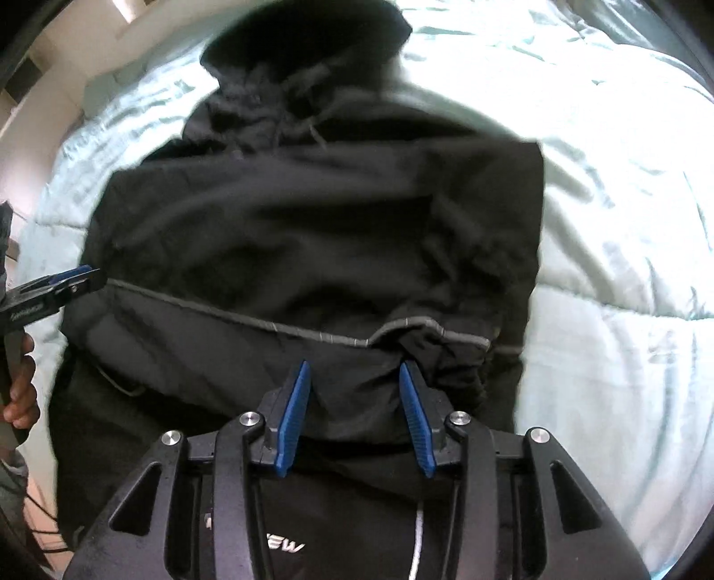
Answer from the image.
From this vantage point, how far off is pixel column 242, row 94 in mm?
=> 214 millimeters
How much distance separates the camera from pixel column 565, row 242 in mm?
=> 166 millimeters
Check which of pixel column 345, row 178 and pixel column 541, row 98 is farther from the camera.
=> pixel column 541, row 98
